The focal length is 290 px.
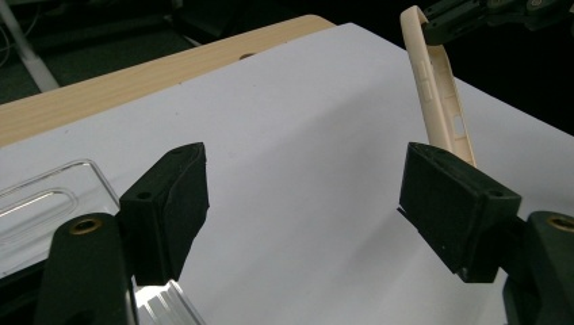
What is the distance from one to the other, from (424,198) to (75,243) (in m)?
0.093

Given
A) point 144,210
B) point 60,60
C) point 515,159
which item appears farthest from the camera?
point 60,60

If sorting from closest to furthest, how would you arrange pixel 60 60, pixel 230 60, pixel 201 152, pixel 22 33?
1. pixel 201 152
2. pixel 230 60
3. pixel 22 33
4. pixel 60 60

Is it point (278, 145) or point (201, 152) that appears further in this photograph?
point (278, 145)

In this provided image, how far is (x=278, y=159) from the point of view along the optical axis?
1.089 ft

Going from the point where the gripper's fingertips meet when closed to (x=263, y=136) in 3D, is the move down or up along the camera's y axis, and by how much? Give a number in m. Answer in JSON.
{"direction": "up", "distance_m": 0.034}

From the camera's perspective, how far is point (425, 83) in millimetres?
177

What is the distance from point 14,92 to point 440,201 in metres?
1.625

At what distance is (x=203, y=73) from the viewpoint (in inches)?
17.62

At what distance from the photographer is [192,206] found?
8.7cm

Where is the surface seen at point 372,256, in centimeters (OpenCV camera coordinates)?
(8.0, 8.7, 27.2)

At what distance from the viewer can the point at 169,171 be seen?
0.266 feet

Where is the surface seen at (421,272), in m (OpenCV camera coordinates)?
(0.125, 0.101, 0.269)

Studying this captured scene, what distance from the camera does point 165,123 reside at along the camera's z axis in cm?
34.1

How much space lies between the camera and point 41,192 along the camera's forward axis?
0.261m

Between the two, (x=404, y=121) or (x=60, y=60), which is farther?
(x=60, y=60)

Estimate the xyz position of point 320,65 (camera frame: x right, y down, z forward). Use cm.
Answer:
(5.4, -15.5, 47.1)

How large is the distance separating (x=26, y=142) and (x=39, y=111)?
73mm

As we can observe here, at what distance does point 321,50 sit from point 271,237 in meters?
0.355

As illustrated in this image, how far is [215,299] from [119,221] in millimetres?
185

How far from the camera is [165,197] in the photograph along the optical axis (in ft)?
0.234

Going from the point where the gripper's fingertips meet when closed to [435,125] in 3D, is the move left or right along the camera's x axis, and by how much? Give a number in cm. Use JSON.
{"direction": "right", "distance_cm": 7.8}

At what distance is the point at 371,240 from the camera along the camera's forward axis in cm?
28.3

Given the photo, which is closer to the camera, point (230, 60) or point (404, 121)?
point (404, 121)

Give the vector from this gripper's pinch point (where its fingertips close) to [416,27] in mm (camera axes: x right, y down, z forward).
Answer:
(75, -90, 80)

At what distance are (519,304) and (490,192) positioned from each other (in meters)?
0.025

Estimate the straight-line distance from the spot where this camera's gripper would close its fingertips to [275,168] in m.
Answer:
0.212
